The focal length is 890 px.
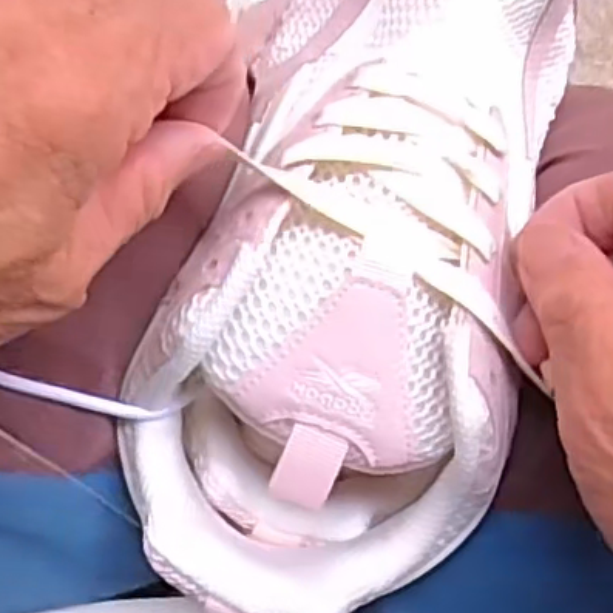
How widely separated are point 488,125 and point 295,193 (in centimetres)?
5.9

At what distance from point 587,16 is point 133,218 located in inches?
25.87

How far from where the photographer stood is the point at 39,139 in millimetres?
157

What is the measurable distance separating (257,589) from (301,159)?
11.3 centimetres

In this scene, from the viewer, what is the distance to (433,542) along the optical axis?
25.1cm

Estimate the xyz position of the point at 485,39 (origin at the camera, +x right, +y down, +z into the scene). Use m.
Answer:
(0.049, -0.073, 0.239)

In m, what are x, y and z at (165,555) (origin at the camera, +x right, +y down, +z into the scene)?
(-0.036, 0.065, 0.236)

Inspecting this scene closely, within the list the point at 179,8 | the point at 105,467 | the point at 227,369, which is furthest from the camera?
the point at 105,467

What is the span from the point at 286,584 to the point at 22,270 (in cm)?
11.7

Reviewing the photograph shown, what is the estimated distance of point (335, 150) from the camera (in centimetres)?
22.8

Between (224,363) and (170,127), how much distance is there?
64mm

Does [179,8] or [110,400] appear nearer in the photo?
[179,8]

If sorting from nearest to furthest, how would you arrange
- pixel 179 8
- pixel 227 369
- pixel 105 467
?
pixel 179 8
pixel 227 369
pixel 105 467

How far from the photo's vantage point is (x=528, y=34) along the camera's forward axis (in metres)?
0.255

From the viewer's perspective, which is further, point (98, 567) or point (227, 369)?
point (98, 567)

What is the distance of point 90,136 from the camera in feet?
0.529

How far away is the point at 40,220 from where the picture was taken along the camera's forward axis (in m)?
0.162

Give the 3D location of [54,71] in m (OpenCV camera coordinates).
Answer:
(-0.044, -0.041, 0.156)

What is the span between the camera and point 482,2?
235mm

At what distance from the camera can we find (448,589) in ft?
0.912

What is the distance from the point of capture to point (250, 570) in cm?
23.8

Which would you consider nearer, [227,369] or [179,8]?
[179,8]
